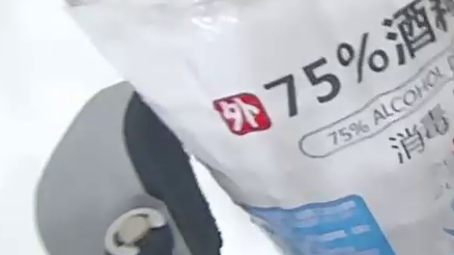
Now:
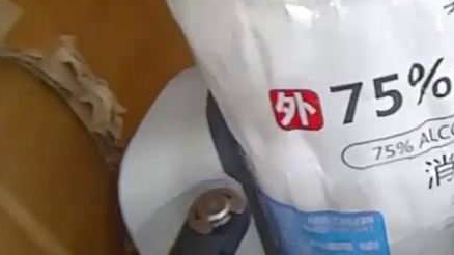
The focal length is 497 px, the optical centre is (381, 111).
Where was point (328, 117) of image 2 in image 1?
moved
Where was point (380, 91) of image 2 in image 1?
moved
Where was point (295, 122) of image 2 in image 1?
moved
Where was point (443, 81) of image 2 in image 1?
moved
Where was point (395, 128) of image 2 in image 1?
moved
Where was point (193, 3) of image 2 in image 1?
moved
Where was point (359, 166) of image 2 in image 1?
moved
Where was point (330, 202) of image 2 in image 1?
moved
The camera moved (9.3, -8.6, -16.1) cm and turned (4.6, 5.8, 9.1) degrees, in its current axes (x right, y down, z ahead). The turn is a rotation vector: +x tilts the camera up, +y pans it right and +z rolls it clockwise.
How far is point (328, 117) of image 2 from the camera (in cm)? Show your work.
In image 1: it moved, so can't triangulate
Depth ≈ 7.8 cm
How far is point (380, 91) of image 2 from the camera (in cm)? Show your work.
In image 1: it moved, so can't triangulate
Depth ≈ 7.6 cm
